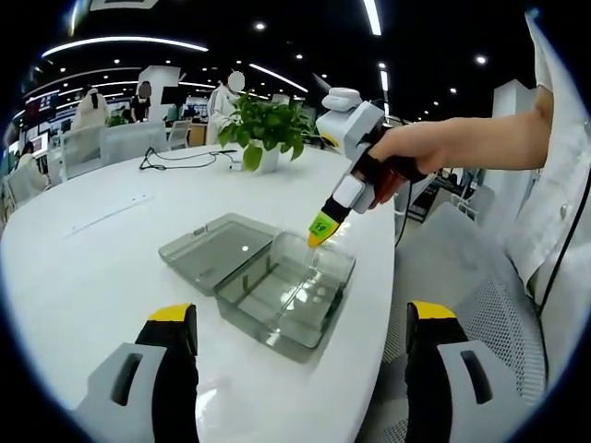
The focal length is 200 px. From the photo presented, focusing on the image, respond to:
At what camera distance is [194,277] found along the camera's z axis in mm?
197

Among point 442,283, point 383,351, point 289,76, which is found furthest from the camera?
point 289,76

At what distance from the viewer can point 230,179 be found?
59.8 cm

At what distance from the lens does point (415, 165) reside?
0.20 m

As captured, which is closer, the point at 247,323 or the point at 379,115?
the point at 247,323

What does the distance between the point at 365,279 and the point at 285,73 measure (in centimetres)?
538.9

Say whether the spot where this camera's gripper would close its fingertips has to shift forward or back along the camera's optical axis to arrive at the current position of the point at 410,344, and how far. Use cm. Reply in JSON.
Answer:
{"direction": "back", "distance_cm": 4.5}

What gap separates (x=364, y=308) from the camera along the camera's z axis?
238 millimetres

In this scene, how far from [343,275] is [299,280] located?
63 millimetres

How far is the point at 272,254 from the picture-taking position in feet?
0.90

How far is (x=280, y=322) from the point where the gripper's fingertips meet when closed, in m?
0.11

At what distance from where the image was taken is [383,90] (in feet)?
12.58

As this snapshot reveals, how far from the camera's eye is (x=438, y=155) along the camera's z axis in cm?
16.7

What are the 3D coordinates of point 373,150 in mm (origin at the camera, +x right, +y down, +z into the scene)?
(77, -72, 183)

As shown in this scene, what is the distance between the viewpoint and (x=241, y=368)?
14.1 centimetres

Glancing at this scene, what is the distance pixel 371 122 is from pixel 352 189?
8.2 cm

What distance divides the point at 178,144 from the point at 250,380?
304.9 centimetres

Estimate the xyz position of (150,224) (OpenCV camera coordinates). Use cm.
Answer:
(-29.3, 0.9, 30.2)

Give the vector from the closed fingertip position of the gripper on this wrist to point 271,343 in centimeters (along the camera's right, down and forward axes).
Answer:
(-3.3, 7.2, 5.9)

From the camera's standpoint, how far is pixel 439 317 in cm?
7.3

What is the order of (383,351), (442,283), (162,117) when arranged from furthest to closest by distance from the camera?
(162,117) → (442,283) → (383,351)

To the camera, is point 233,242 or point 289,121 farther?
point 289,121

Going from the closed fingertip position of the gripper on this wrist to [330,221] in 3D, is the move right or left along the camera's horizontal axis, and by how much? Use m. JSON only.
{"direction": "right", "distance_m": 0.029}

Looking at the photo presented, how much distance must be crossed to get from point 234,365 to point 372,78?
5.22 metres

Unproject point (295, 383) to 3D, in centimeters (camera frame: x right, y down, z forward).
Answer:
(-0.3, 15.6, 13.7)

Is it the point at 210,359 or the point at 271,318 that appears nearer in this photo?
the point at 210,359

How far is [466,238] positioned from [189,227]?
0.48 m
